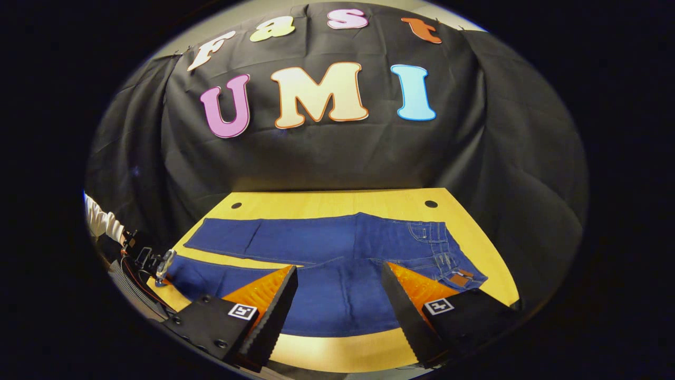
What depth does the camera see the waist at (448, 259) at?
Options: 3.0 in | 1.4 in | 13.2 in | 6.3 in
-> 13.2 in
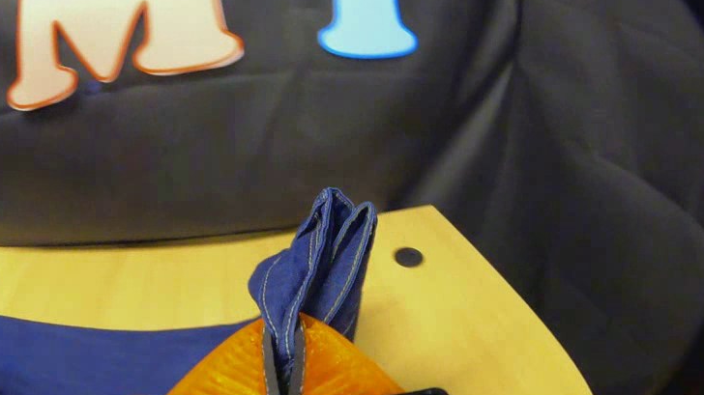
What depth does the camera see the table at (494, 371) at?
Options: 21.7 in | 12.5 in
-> 12.5 in
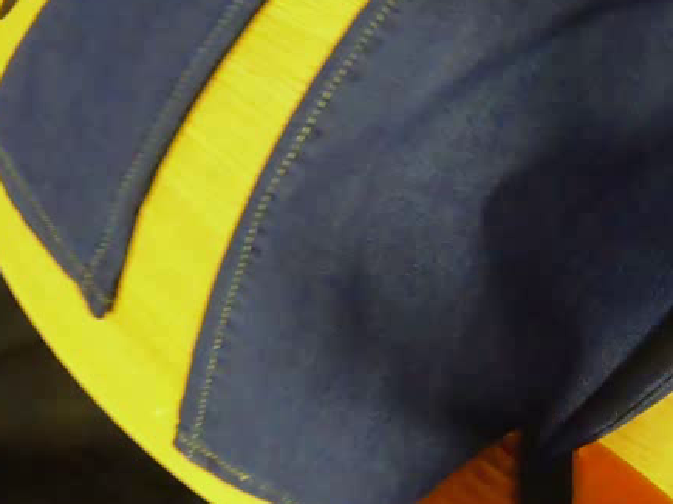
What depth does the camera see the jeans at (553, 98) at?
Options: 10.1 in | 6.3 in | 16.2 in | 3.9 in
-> 6.3 in
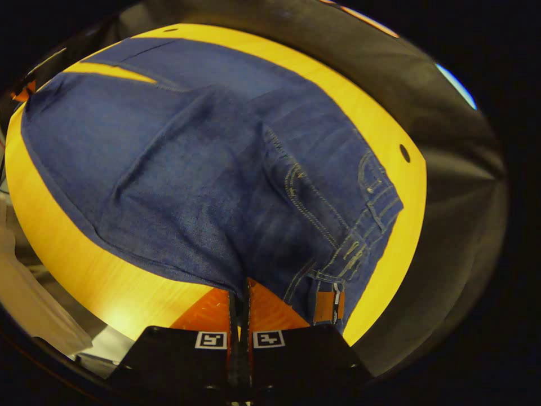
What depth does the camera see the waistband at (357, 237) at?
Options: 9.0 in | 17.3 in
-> 9.0 in
